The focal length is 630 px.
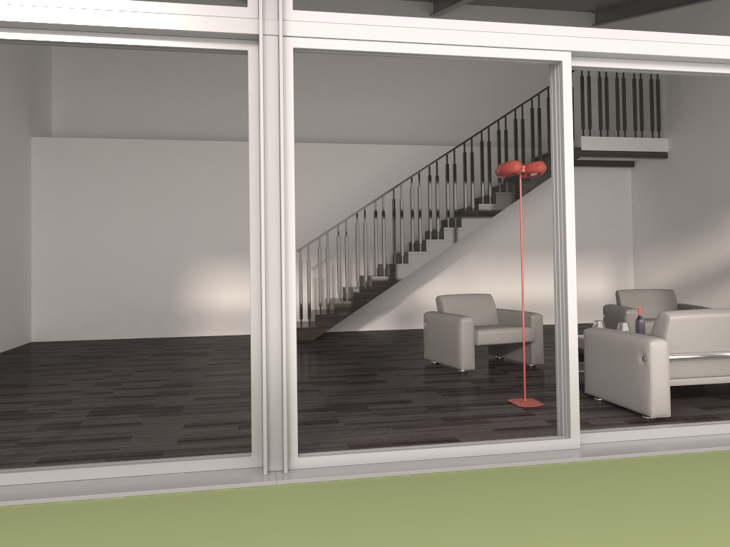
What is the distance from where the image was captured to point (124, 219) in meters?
9.47

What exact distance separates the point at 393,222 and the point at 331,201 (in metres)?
1.32

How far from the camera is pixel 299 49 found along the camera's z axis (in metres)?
3.27

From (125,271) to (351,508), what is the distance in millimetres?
7656

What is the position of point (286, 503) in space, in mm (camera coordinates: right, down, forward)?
(-346, 1119, 2773)

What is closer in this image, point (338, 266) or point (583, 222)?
point (338, 266)

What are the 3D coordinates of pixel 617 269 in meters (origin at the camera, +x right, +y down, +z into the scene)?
(4.38, 0.36, 10.94)

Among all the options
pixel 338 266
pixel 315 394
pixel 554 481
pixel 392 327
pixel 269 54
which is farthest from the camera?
pixel 392 327

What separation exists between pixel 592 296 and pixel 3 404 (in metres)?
8.96

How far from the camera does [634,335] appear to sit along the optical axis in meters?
4.28

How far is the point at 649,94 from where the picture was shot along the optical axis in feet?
33.1

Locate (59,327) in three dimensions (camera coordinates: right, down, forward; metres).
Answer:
(-4.48, 1.16, 9.26)

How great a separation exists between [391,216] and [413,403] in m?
5.74

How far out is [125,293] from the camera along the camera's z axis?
944 centimetres

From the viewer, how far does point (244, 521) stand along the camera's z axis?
8.48 ft

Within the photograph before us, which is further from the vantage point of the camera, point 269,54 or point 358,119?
point 358,119

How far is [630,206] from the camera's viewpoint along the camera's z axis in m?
11.0

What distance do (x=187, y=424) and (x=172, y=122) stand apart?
7.48 m

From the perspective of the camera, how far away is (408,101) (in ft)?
37.3

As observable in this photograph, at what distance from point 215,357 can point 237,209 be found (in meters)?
3.12

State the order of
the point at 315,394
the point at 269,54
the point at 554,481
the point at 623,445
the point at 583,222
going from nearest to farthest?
the point at 554,481 < the point at 269,54 < the point at 623,445 < the point at 315,394 < the point at 583,222

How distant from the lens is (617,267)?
10.9 metres

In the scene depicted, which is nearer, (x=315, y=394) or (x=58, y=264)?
(x=315, y=394)
